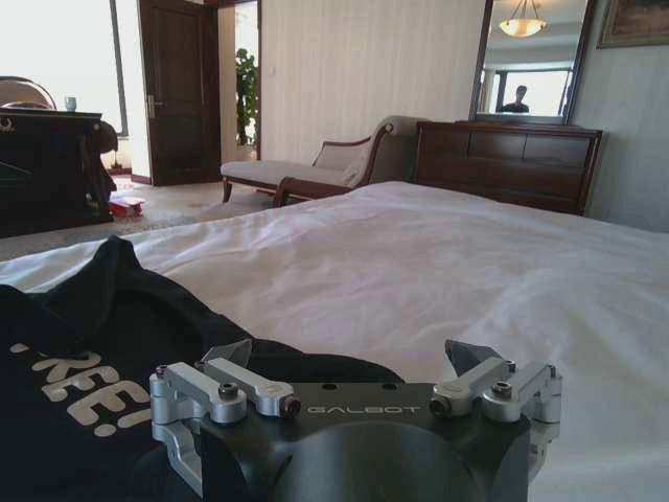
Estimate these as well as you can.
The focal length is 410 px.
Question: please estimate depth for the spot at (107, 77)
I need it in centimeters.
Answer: 474 centimeters.

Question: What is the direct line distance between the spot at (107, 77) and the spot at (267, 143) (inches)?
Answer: 82 inches.

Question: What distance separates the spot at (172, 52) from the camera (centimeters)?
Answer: 452 centimeters.

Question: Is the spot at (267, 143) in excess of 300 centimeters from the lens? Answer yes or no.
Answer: Yes.

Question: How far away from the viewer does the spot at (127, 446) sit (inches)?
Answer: 11 inches.

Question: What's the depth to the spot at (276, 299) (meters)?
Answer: 0.53 meters.

